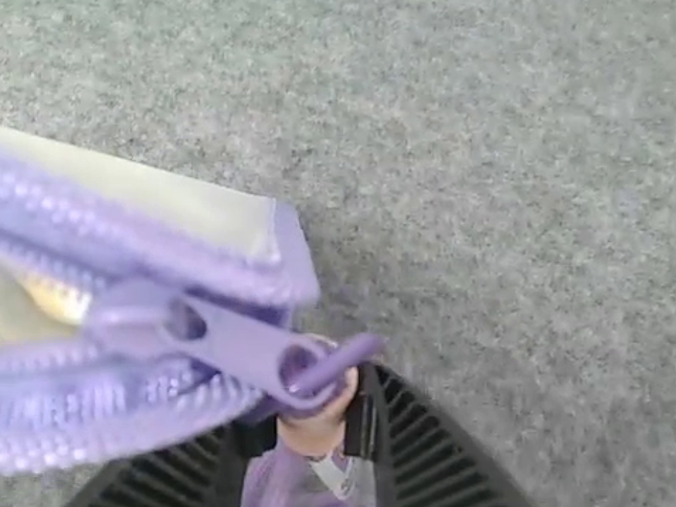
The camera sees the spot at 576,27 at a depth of 33cm.
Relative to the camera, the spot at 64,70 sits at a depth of 31cm.
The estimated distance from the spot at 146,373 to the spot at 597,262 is 23cm.
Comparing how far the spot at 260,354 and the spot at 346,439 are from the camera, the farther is the spot at 346,439.
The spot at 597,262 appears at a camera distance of 27cm.
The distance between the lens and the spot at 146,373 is 8cm.
